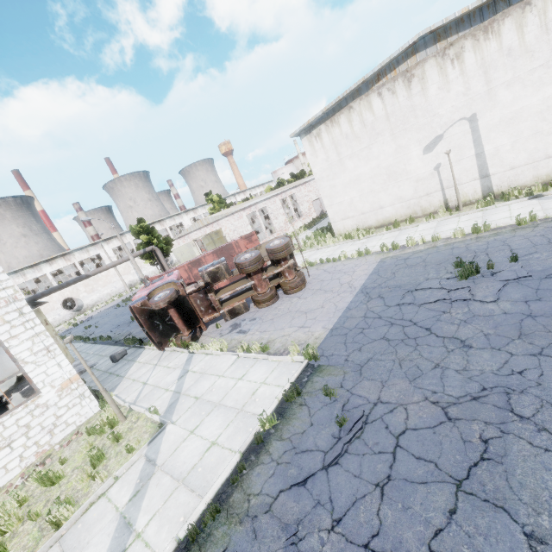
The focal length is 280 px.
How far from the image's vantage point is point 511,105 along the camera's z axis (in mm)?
13023

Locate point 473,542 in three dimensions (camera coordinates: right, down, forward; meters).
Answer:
(2.41, 3.24, 3.37)

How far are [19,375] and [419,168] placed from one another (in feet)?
96.2

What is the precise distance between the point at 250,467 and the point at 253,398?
2.06m

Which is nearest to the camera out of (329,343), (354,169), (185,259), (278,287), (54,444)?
(329,343)

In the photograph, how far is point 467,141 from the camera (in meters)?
14.5

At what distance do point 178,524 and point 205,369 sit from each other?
17.6 ft

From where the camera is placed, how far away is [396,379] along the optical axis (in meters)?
6.20

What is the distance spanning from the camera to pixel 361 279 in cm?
1211

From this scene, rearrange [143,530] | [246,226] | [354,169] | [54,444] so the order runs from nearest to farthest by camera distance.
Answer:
[143,530], [54,444], [354,169], [246,226]

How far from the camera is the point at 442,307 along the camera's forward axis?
312 inches

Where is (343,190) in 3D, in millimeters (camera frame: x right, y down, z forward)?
(4734, -6000, 19297)

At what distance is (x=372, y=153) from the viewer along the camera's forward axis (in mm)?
17266

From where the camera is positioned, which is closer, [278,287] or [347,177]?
[278,287]

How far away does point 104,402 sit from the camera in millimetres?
10172

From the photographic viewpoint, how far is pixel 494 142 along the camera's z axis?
13922 mm

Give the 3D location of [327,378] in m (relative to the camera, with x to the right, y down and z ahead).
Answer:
(1.33, 2.65, 7.15)

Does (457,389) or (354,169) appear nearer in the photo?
(457,389)

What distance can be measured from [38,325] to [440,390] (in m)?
12.4

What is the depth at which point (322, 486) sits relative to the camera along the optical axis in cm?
469

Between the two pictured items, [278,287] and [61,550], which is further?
[278,287]

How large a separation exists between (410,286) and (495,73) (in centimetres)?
1163

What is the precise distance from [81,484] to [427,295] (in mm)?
11045
